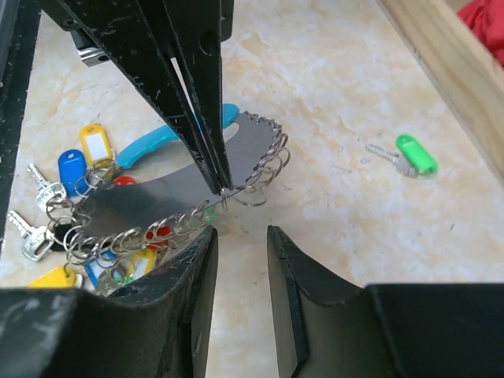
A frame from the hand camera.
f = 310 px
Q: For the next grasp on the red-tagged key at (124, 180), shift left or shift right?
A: left
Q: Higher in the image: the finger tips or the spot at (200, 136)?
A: the spot at (200, 136)
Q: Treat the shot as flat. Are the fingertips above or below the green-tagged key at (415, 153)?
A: below
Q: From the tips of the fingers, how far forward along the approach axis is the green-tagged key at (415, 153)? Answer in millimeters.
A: 131 mm
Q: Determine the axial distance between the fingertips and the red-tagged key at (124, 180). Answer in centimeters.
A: 9 cm
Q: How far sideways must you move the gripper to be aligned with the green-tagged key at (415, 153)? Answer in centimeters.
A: right: 16 cm
